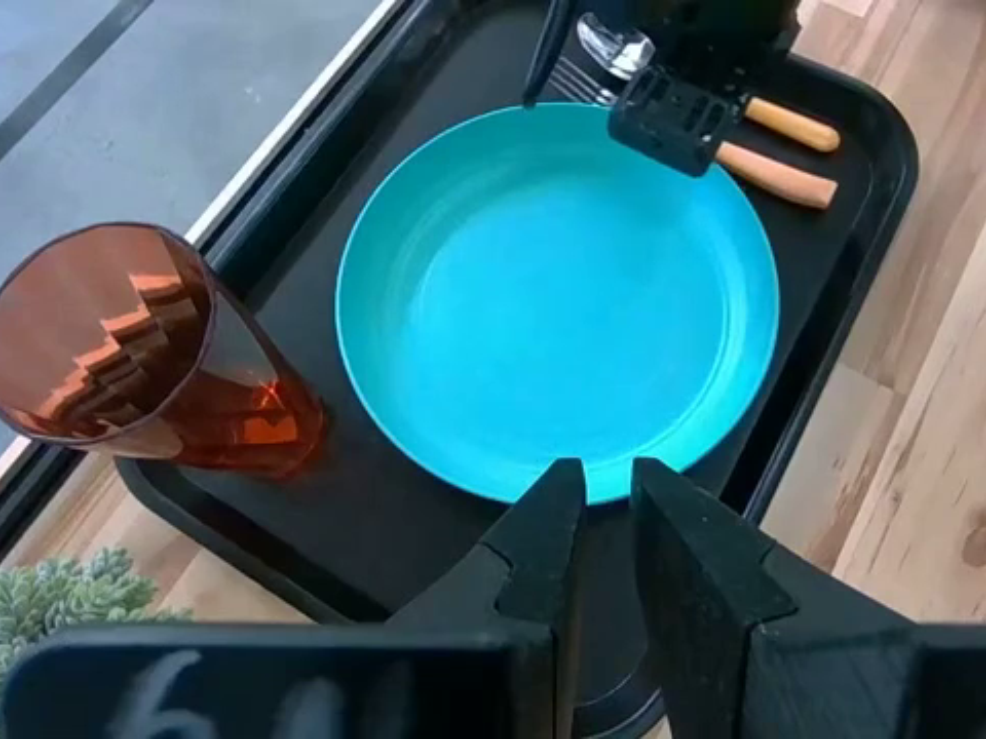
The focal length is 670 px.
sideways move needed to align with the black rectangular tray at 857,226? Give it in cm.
Right 18.4 cm.
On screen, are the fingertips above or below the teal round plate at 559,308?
Below.
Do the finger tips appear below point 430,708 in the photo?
No.
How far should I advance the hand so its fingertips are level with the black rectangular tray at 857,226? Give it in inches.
13.3 in.
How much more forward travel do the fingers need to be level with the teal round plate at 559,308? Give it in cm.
30.3 cm.
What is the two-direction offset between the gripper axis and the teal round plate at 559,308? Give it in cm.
Left 0.7 cm; down 4.6 cm.
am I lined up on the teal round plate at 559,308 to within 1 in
No.
